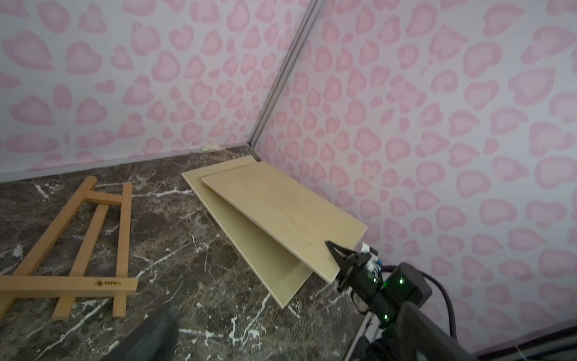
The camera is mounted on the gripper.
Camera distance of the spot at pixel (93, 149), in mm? 563
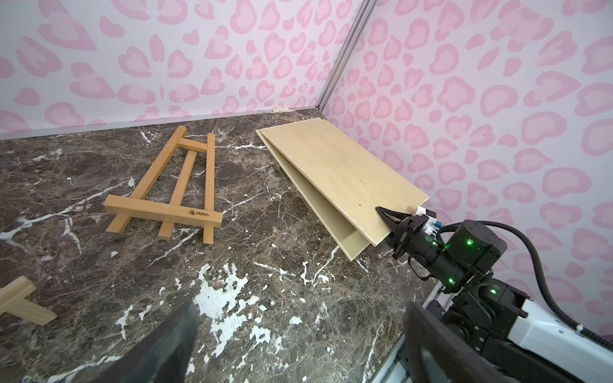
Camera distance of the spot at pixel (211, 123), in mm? 622
